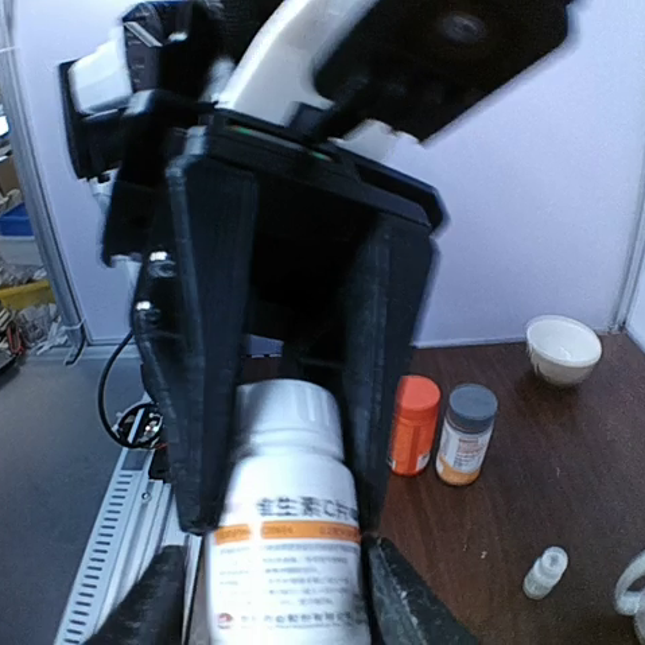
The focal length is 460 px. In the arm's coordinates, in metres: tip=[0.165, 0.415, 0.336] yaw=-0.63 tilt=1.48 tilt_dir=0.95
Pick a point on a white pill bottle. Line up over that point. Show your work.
White pill bottle: pixel (284, 550)
Where the gripper would land: (276, 563)
Gap right in the image ≈ 0.002 m
Gap up in the image ≈ -0.008 m (measured parallel to the ground, though from here the point appears above the landing spot)
Image right, in the arm's axes = (cos(yaw), sin(yaw)) = (cos(-0.63), sin(-0.63)) = (0.808, -0.589)
Image up, in the arm's axes = (-sin(yaw), cos(yaw)) = (0.589, 0.808)
Move = gap right * image right + gap up * image up = 0.002 * (0.808, -0.589) + (-0.008) * (0.589, 0.808) = (-0.003, -0.008) m
Target = tip + move = (0.165, 0.415) + (-0.003, -0.008) = (0.162, 0.407) m
Distance to move = sqrt((-0.003)^2 + (-0.008)^2) = 0.009 m
Lined up to begin with (within 0.02 m)? 0.009 < 0.02, so yes
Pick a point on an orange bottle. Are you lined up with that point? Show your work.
Orange bottle: pixel (416, 408)
Where the gripper would land: (276, 563)
Gap right in the image ≈ 0.126 m
Gap up in the image ≈ 0.281 m
Image right, in the arm's axes = (cos(yaw), sin(yaw)) = (cos(-0.63), sin(-0.63)) = (0.808, -0.589)
Image up, in the arm's axes = (-sin(yaw), cos(yaw)) = (0.589, 0.808)
Move = gap right * image right + gap up * image up = 0.126 * (0.808, -0.589) + 0.281 * (0.589, 0.808) = (0.267, 0.153) m
Target = tip + move = (0.165, 0.415) + (0.267, 0.153) = (0.432, 0.568) m
Distance to move = sqrt(0.267^2 + 0.153^2) = 0.308 m
Lined up (within 0.02 m)? 0.308 >= 0.02, so no
